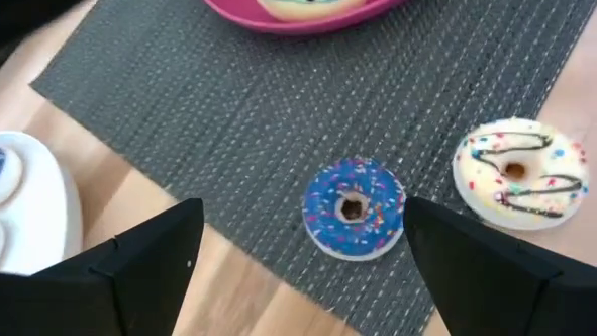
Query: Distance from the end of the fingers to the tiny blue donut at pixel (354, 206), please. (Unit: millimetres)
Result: approx. 58 mm
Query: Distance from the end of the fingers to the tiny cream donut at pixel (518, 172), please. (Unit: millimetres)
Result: approx. 101 mm
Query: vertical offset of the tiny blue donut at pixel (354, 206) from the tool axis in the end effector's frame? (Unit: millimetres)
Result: 22 mm down
